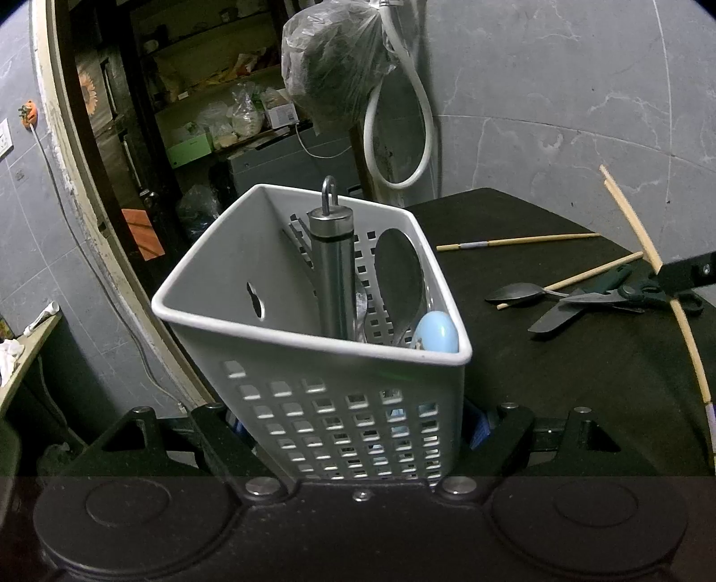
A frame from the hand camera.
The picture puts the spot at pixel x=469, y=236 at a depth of 44.4 centimeters.
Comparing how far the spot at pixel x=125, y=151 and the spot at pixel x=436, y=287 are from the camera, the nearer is the spot at pixel x=436, y=287.
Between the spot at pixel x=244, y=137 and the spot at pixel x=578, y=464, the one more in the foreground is the spot at pixel x=578, y=464.
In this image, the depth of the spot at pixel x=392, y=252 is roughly 15.3 centimeters.
